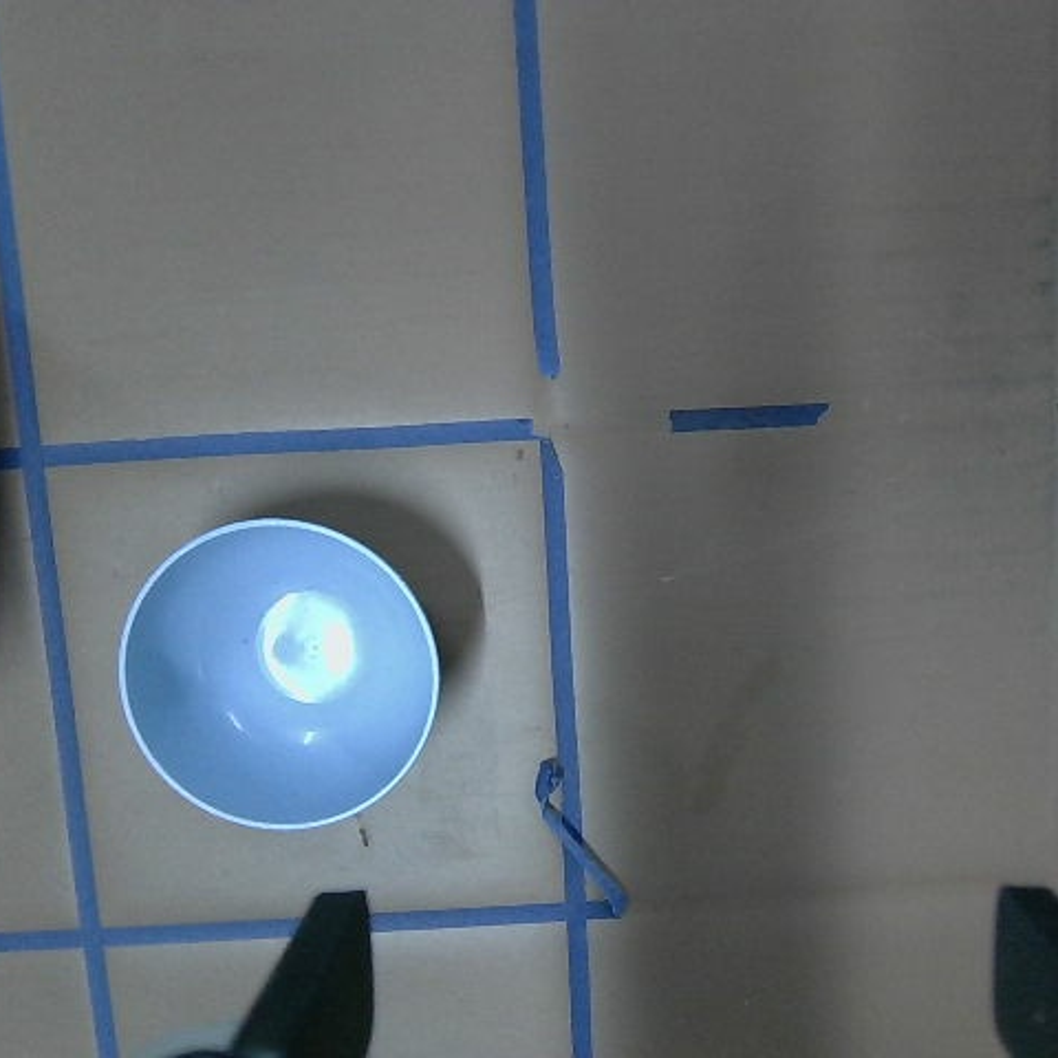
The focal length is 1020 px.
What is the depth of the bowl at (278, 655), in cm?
43.7
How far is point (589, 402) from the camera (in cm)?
47.1
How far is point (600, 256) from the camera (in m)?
0.46
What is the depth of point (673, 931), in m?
0.51
